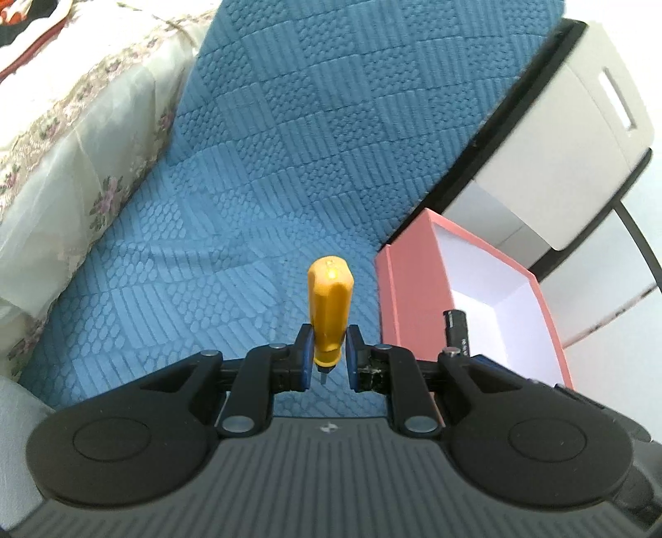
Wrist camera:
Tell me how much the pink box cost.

The photo doesn't show what the box cost, so I can't tell.

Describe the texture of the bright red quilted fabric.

The quilted fabric is blue, not red; it has a raised checkered texture.

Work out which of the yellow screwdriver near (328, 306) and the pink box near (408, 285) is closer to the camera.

yellow screwdriver

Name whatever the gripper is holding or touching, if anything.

A screwdriver with a yellow handle

